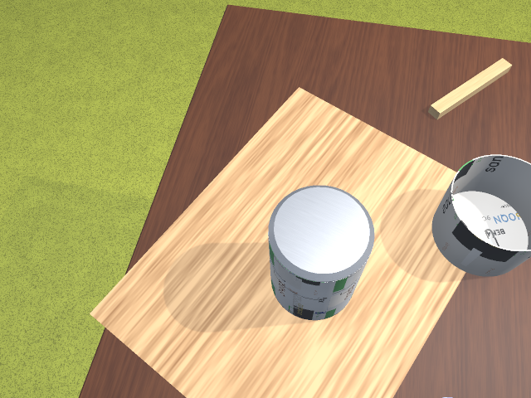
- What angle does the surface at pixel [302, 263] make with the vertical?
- approximately 89°
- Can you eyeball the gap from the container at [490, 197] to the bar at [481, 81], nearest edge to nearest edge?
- approximately 9.1 cm
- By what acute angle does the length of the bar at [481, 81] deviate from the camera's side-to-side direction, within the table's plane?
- approximately 36°
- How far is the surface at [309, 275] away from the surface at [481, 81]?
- approximately 33.9 cm
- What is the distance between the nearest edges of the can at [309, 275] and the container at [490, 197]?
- approximately 8.1 cm
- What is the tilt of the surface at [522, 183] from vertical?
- approximately 2°
